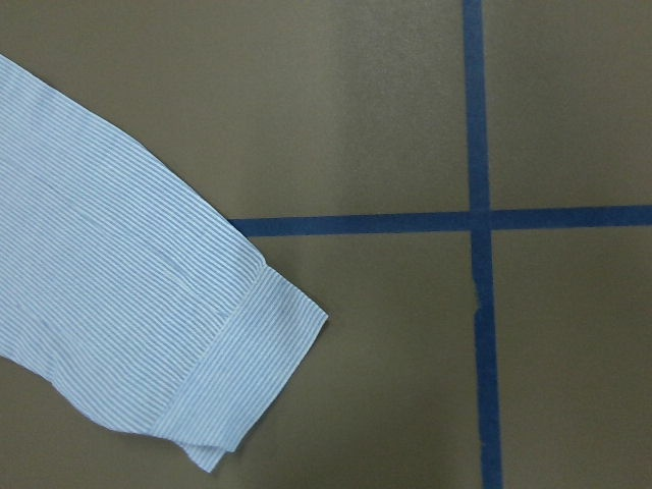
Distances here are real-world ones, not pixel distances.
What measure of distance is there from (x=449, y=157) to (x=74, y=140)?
0.707 feet

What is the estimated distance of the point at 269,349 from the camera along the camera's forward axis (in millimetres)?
245

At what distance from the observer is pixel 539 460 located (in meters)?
0.222

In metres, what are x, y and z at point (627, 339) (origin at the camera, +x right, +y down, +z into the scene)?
(0.141, 0.046, 0.221)

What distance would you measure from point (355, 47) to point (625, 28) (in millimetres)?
136

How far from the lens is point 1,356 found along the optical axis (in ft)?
0.892

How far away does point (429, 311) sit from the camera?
23.6cm

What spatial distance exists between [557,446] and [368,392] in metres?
0.092

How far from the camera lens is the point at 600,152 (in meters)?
0.231

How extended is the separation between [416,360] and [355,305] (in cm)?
4.1

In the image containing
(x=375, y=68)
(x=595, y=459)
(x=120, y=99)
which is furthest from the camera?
(x=120, y=99)

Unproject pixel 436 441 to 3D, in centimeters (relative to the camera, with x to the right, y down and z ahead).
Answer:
(5.3, 9.7, 23.0)

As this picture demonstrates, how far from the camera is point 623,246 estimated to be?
225mm

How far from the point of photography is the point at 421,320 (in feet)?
0.775

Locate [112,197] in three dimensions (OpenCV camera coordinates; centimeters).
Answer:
(-12.2, -2.6, 26.8)

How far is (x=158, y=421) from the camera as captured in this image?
0.244 m

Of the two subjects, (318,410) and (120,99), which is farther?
(120,99)

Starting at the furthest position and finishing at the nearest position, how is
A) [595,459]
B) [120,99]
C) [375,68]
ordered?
[120,99] → [375,68] → [595,459]

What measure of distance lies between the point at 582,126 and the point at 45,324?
0.307 metres

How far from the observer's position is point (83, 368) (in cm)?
25.8

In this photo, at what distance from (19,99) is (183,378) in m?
0.198

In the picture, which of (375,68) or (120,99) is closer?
(375,68)

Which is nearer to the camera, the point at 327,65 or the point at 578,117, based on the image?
the point at 578,117
